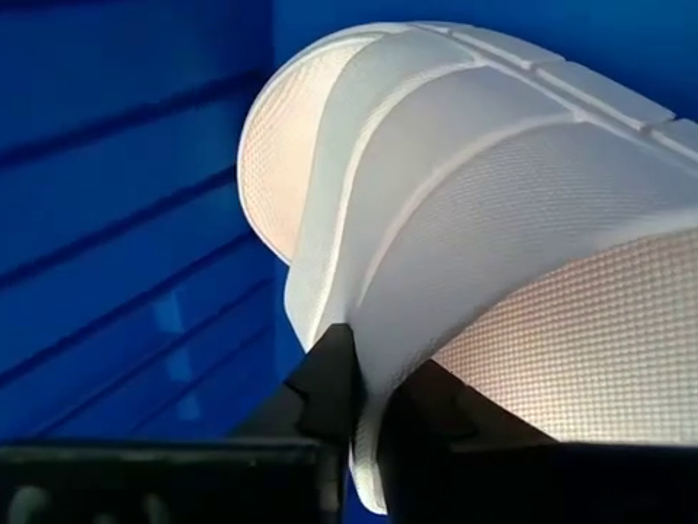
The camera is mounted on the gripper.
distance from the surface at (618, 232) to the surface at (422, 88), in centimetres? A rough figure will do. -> 5
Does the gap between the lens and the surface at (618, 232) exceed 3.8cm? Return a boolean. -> True
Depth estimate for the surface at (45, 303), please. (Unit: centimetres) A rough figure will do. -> 12
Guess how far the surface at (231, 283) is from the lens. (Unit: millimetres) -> 188
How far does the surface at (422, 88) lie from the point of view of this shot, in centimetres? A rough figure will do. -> 10
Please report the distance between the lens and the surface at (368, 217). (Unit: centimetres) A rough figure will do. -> 10
